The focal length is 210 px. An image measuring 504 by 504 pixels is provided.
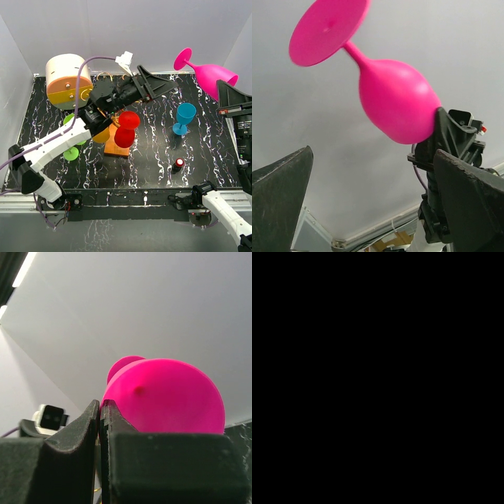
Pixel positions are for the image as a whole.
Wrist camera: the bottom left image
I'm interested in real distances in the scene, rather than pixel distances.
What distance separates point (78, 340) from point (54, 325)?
0.125 meters

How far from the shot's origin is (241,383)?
73.5 cm

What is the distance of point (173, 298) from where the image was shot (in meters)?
0.675

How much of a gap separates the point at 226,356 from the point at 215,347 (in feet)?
0.158

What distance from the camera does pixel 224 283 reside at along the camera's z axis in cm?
60.4

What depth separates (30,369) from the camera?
1024 millimetres

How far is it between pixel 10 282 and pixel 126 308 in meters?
3.079

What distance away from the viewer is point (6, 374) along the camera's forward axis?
36.58 inches

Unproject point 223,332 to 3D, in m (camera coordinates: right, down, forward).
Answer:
(0.308, -0.144, 0.674)

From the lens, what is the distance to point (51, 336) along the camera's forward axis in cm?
94.0

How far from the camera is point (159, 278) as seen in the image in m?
0.654

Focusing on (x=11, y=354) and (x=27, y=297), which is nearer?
(x=27, y=297)

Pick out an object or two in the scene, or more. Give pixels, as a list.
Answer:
- pink glass (170, 399)

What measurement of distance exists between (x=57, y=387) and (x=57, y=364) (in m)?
0.142

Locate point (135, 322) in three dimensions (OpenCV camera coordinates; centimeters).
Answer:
(3.3, -20.4, 76.7)

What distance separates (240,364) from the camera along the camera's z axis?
705 millimetres

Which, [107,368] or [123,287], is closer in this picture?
[123,287]

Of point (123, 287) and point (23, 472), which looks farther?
point (123, 287)
